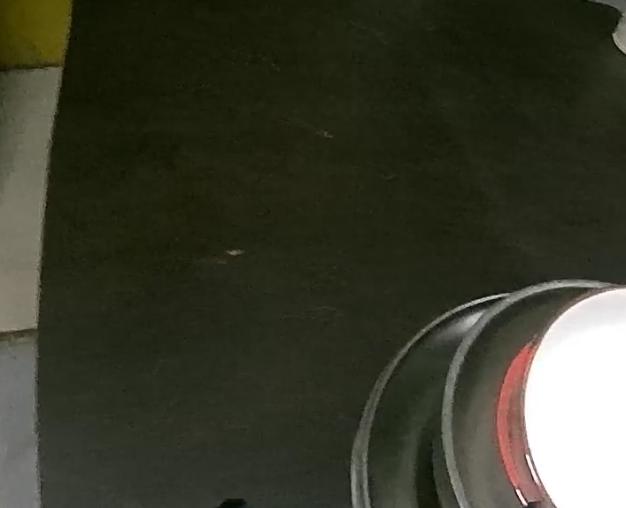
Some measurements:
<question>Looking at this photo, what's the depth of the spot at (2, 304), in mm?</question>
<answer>It's 1126 mm away.</answer>
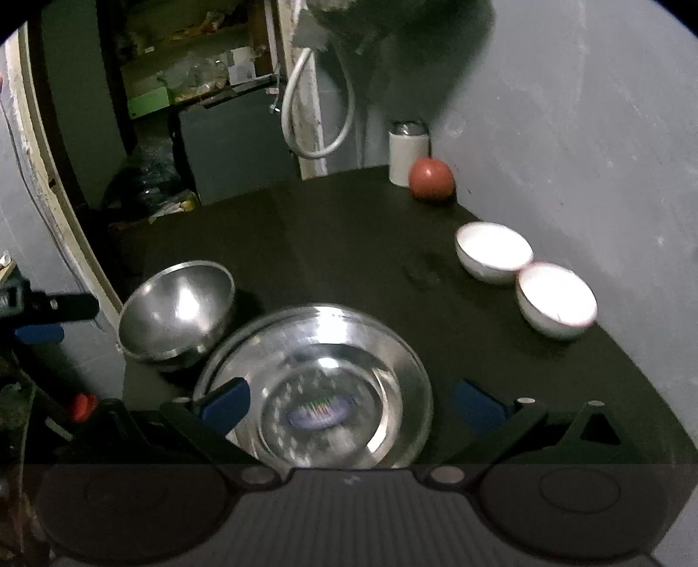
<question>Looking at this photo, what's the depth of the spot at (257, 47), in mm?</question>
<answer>It's 1326 mm away.</answer>
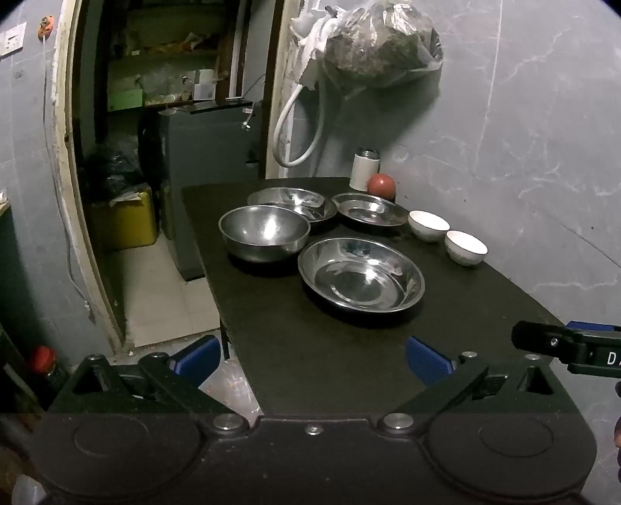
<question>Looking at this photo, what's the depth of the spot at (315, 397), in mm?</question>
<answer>It's 231 mm away.</answer>
